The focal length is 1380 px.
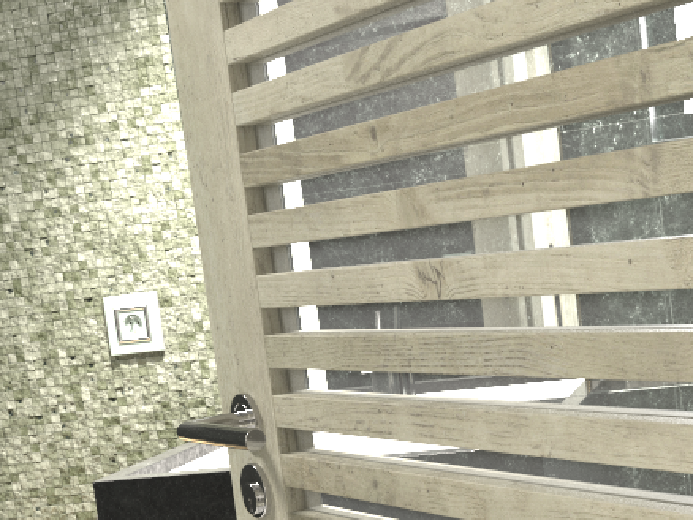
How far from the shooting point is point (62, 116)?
10.2 feet

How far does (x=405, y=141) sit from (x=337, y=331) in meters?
0.27

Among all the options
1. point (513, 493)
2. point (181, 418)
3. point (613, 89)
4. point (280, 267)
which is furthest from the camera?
point (181, 418)

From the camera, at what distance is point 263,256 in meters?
1.53

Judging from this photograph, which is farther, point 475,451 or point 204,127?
point 204,127

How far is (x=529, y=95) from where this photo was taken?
3.49 feet

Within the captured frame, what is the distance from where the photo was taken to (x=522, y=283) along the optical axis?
110 cm

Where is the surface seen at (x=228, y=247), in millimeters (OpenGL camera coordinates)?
(-129, 13, -1578)

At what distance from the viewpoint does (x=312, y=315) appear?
57.7 inches

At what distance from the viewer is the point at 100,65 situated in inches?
121

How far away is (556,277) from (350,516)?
0.49 m

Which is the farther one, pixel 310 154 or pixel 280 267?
pixel 280 267

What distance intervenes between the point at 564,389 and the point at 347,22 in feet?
1.41

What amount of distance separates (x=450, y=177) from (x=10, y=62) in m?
2.13

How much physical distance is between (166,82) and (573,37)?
2076mm

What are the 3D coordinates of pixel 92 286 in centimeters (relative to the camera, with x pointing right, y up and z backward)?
(-55, -6, -311)

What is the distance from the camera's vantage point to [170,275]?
3053 mm

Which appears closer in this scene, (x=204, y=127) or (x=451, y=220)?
(x=451, y=220)

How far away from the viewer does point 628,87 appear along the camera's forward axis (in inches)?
37.9

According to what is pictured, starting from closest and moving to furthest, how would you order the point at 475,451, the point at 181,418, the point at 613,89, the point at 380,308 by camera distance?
1. the point at 613,89
2. the point at 475,451
3. the point at 380,308
4. the point at 181,418

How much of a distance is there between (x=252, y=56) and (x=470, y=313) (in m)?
0.42

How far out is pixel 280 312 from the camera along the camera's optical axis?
5.02 feet

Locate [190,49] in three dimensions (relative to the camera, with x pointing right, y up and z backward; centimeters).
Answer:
(-17, 23, -160)
